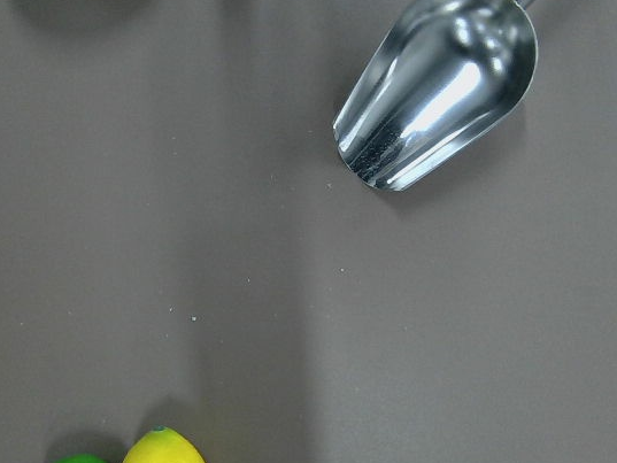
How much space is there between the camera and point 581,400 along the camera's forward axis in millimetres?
367

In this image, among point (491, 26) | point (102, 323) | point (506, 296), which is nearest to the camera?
point (491, 26)

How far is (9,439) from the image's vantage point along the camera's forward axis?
41.7cm

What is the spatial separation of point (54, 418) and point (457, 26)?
41.5 cm

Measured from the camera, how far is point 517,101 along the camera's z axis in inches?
13.58

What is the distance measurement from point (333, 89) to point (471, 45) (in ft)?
0.328

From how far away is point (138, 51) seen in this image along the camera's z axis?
0.413 meters

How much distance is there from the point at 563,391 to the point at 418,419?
0.101 metres

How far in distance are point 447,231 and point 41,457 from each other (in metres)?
0.356

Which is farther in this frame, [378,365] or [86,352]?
[86,352]

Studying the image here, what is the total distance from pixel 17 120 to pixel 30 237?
95 millimetres

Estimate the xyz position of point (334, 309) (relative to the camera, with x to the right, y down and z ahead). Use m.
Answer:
(0.019, 0.057, 0.389)

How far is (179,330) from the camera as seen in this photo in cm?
40.3

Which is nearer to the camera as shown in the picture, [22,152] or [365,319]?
[365,319]

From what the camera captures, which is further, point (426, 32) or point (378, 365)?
point (378, 365)

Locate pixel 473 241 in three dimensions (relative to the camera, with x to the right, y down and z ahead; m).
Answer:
(0.118, 0.007, 0.378)

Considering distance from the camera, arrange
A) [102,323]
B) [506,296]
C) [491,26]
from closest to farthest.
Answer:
1. [491,26]
2. [506,296]
3. [102,323]

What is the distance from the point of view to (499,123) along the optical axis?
378 millimetres

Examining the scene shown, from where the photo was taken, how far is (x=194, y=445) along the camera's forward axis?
399mm

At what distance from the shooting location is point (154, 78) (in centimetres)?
41.0

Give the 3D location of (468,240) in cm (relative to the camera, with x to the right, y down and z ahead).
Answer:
(11.4, 0.7, 37.9)

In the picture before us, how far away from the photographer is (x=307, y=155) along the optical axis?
15.53 inches

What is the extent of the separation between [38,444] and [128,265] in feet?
0.516
